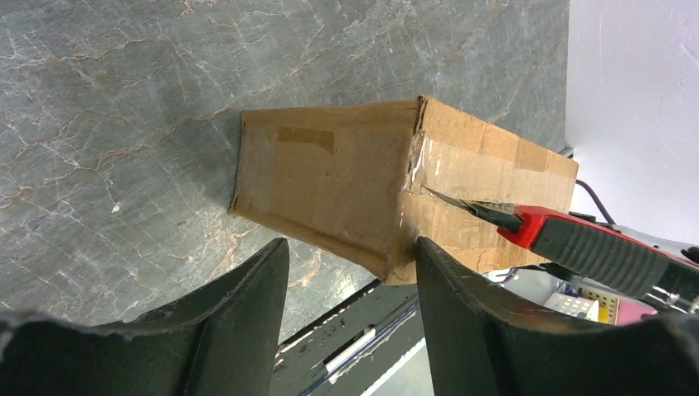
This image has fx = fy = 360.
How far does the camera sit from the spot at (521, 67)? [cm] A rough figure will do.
About 53 cm
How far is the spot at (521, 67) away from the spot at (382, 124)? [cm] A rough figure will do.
About 48 cm
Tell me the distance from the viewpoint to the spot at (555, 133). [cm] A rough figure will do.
About 66 cm
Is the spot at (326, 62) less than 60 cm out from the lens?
Yes
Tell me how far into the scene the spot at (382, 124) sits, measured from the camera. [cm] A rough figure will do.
About 15 cm
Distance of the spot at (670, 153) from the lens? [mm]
About 613 mm
